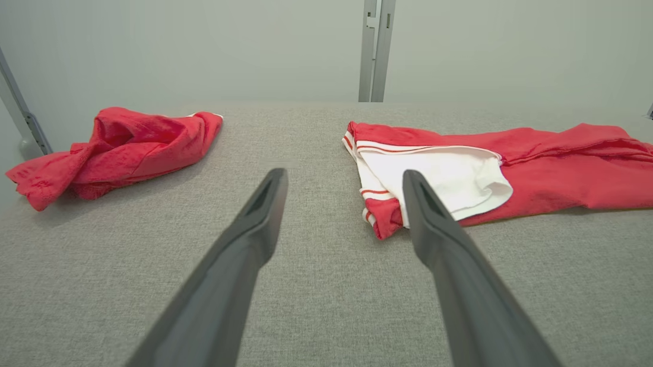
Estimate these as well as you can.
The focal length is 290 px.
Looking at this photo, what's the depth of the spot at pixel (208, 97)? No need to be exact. About 84 centimetres.
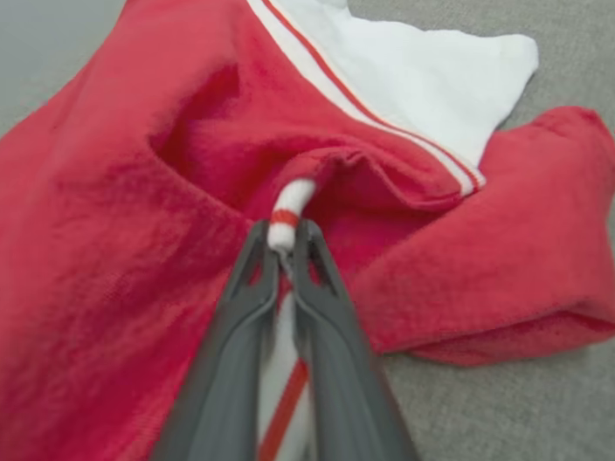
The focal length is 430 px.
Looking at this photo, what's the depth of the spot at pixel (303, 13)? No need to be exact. About 20 centimetres.
